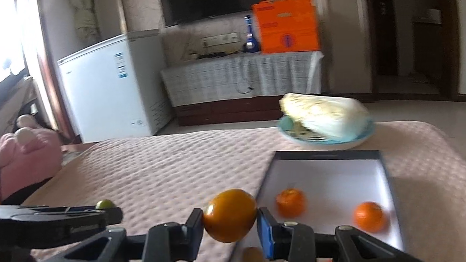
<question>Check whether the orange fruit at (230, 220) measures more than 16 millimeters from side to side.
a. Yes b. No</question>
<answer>a. Yes</answer>
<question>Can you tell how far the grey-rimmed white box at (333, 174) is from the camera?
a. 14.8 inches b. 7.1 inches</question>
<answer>a. 14.8 inches</answer>
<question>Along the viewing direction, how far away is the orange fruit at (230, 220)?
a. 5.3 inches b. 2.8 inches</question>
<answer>a. 5.3 inches</answer>
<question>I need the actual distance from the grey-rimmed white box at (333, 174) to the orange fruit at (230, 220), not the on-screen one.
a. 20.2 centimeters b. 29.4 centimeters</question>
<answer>b. 29.4 centimeters</answer>
